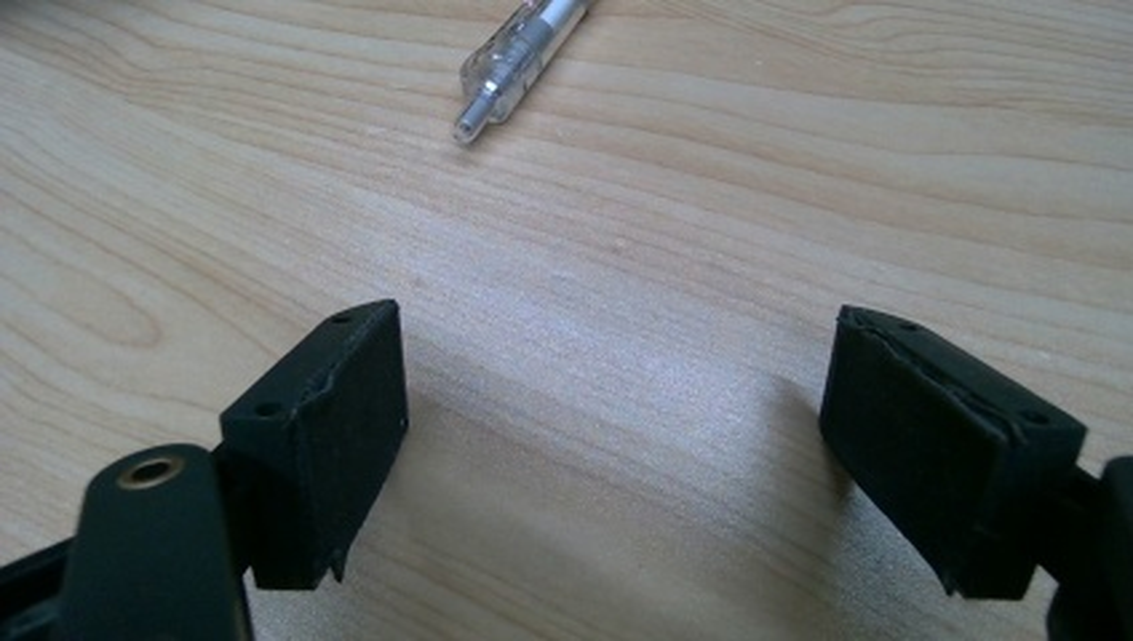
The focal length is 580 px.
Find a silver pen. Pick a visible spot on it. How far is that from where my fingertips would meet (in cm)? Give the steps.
Where the fingertips would meet: pixel (611, 354), depth ~ 11.2 cm
Silver pen: pixel (501, 70), depth ~ 13.1 cm
Forward = object depth - fingertip depth = 13.1 - 11.2 = 1.9 cm
Right of the fingertips ~ -2.3 cm
Down from the fingertips ~ -6.3 cm
Distance = sqrt(forward**2 + right**2 + down**2) = sqrt(1.9**2 + (-2.3)**2 + (-6.3)**2) = 7.0 cm
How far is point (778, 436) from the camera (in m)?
0.102
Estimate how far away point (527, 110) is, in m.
0.138
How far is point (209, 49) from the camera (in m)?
0.148
